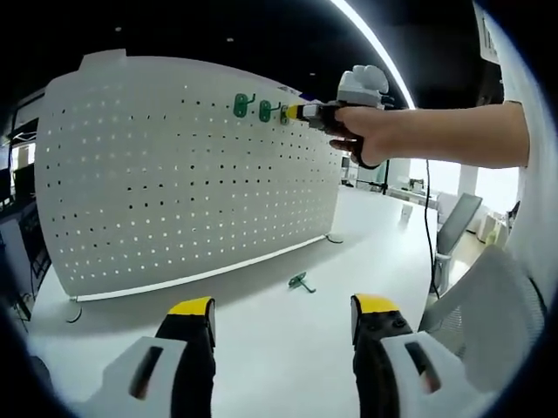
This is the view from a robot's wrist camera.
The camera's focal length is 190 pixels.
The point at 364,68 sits 18.6cm from the camera.
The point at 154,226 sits 23.8cm from the camera.
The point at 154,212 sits 23.3cm from the camera.
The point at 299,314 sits 26.0cm from the camera.
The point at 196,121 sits 23.7cm from the camera.
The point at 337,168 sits 51.9cm from the camera.
